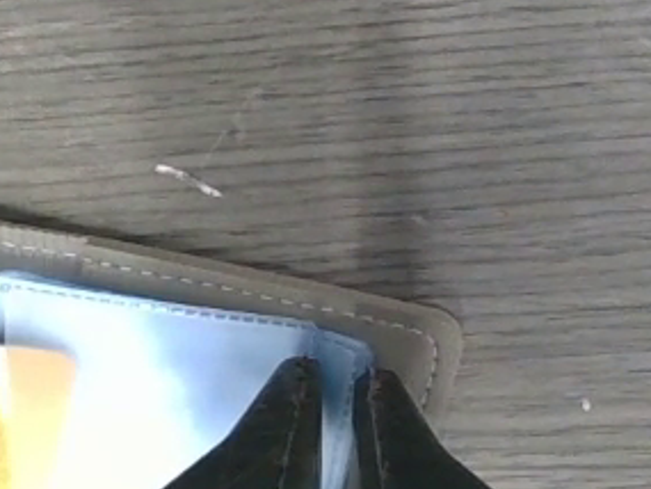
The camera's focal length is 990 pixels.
**Question:** What's the z-distance of the surface at (147, 49) from the camera? A rough figure will do.
**Answer:** about 135 millimeters

**Question:** How far would I have to move to get from the surface at (7, 442) to the surface at (147, 49) in a straight line? A rough figure will do.
**Answer:** about 67 millimeters

**Question:** Distance of the surface at (478, 307) from the lens? A rough figure will do.
**Answer:** about 148 millimeters

